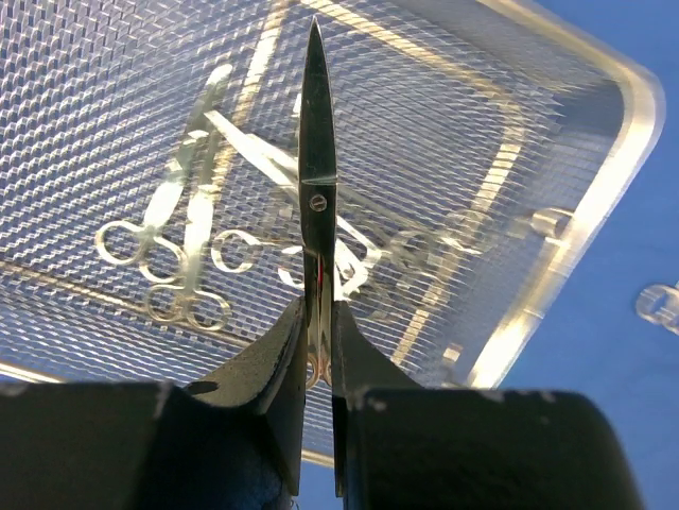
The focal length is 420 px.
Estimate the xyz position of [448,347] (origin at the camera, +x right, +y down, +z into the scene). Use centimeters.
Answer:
(8.0, 6.4, 30.1)

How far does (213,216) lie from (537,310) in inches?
7.60

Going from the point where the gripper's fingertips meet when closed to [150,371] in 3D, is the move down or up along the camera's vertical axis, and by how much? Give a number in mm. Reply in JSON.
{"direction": "down", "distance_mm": 61}

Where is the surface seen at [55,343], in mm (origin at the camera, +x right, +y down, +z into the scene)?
(-189, 56, 277)

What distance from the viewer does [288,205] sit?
257mm

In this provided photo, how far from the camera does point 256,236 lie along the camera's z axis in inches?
10.32

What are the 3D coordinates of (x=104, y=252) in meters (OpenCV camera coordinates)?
(-0.145, -0.005, 0.258)

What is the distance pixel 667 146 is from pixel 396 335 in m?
0.212

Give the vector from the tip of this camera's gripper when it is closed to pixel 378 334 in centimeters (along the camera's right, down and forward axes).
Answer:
(3.4, 3.5, 14.2)

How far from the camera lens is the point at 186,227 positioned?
257 millimetres

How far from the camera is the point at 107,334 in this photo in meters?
0.278

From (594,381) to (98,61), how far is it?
0.400 m

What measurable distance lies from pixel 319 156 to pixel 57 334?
0.830 ft

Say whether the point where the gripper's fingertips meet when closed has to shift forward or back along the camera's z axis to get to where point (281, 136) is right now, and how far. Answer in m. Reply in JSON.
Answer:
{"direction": "forward", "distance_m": 0.093}

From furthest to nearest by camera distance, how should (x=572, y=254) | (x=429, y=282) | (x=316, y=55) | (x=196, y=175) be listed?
(x=429, y=282) > (x=196, y=175) > (x=572, y=254) > (x=316, y=55)

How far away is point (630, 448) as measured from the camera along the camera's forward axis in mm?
349

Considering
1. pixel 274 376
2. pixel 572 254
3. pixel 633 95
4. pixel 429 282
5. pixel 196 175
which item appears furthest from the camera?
pixel 429 282

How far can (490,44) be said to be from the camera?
0.721ft

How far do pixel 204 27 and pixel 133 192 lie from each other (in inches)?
4.01

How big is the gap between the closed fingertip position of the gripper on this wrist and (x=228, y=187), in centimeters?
13.2

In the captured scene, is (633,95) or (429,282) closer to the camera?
(633,95)

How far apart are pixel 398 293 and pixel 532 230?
0.312 feet

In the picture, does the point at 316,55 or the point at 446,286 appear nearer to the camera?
the point at 316,55

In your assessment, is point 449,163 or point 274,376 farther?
point 449,163

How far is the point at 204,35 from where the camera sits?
0.731 feet

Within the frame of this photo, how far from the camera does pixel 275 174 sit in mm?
250

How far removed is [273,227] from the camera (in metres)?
0.261
